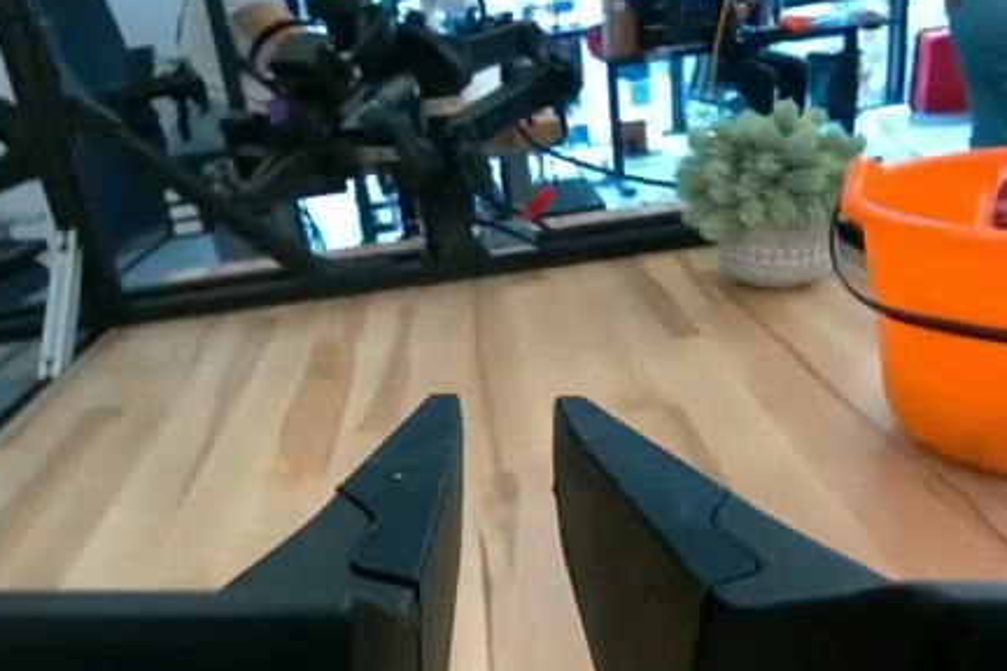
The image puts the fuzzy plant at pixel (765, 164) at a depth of 22.5 inches.
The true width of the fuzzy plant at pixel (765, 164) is 3.4 inches.
